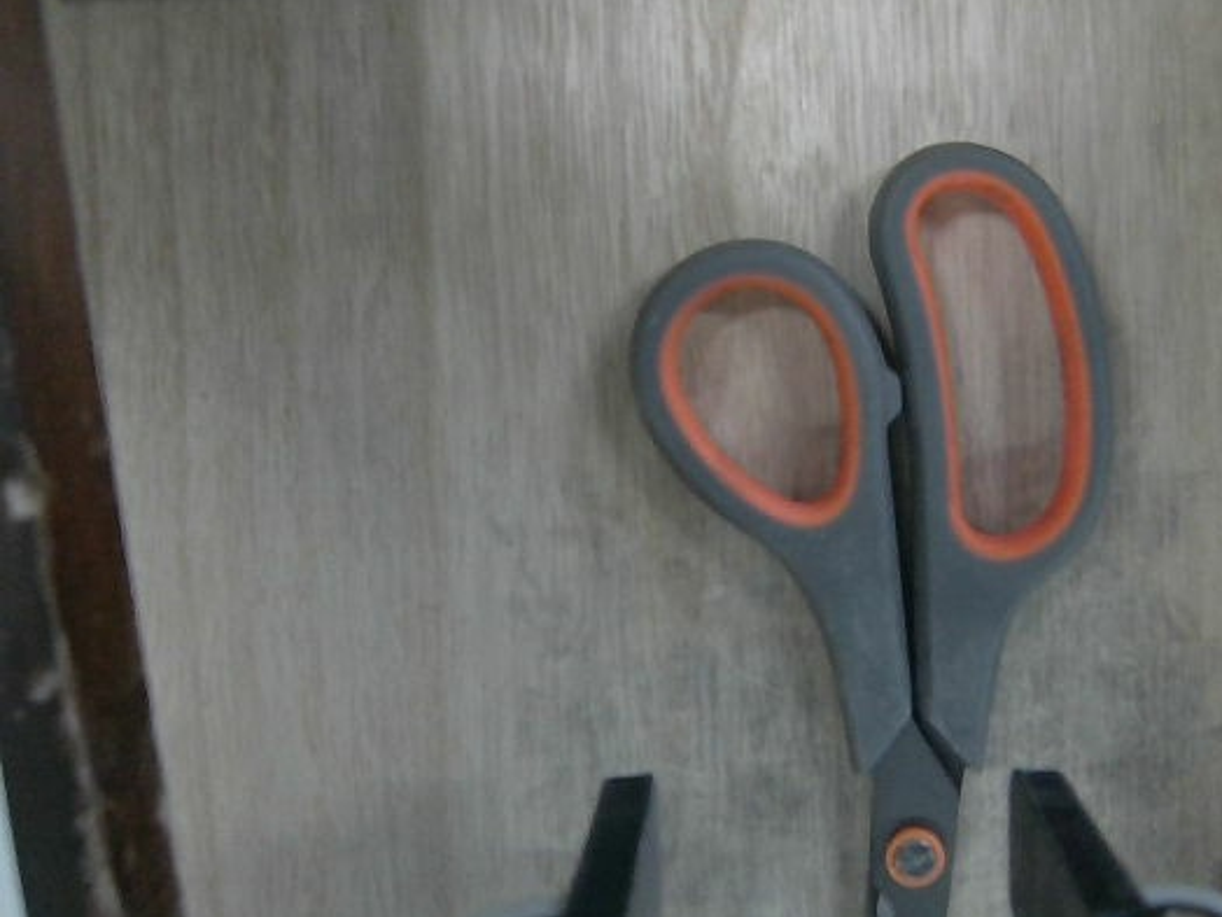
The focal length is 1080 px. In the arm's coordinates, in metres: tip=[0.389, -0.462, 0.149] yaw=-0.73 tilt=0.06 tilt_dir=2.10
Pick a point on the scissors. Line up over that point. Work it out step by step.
Scissors: at (915, 591)
Going straight down, the gripper lands at: (830, 750)
Offset right in the image ≈ 0.015 m
Offset up in the image ≈ 0.030 m
Image right, in the arm's axes = (cos(yaw), sin(yaw)) = (cos(-0.73), sin(-0.73)) = (0.745, -0.667)
Image up, in the arm's axes = (-sin(yaw), cos(yaw)) = (0.667, 0.745)
Move = offset right × image right + offset up × image up = 0.015 × (0.745, -0.667) + 0.030 × (0.667, 0.745) = (0.031, 0.012) m
Target = tip + move = (0.389, -0.462) + (0.031, 0.012) = (0.420, -0.450) m
Length of the move = √(0.031² + 0.012²) = 0.033 m
Lined up before moving (within 0.02 m)? 0.033 ≥ 0.02, so no
